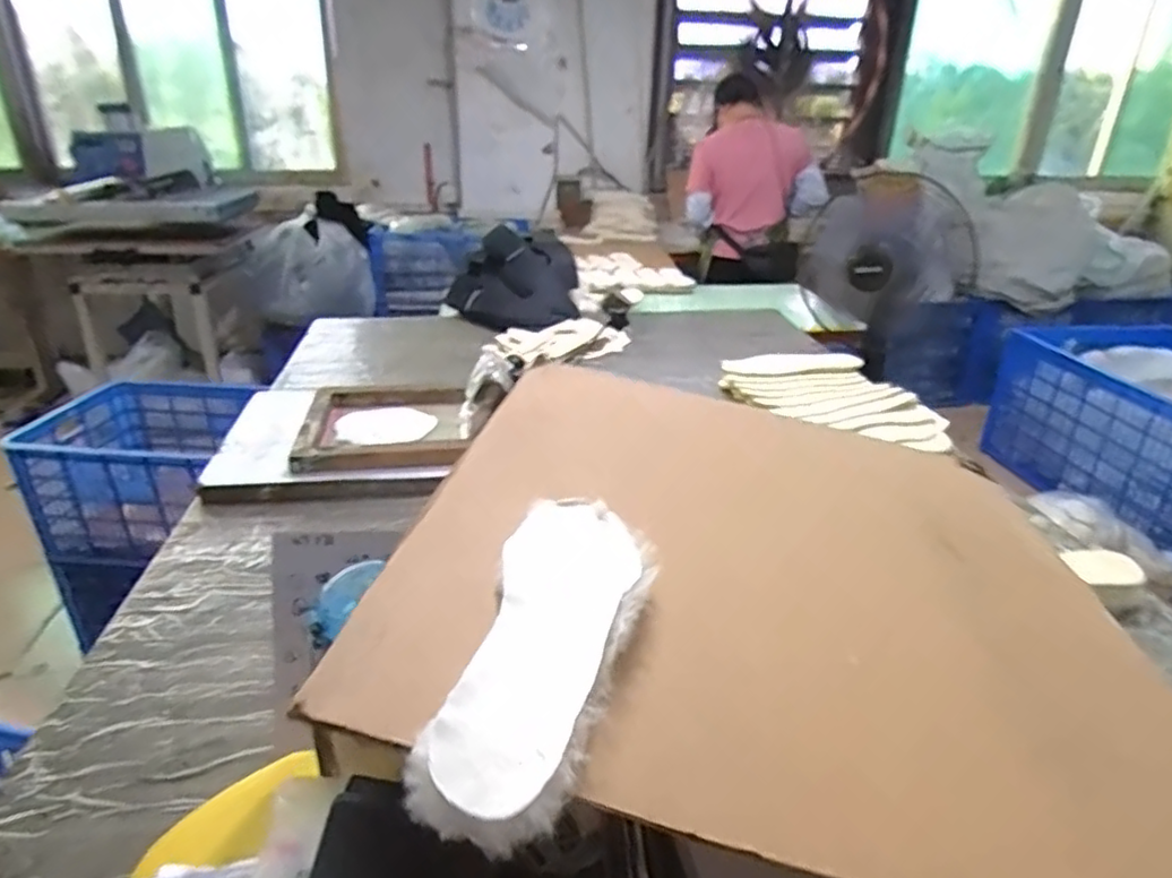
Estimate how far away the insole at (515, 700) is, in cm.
40.4
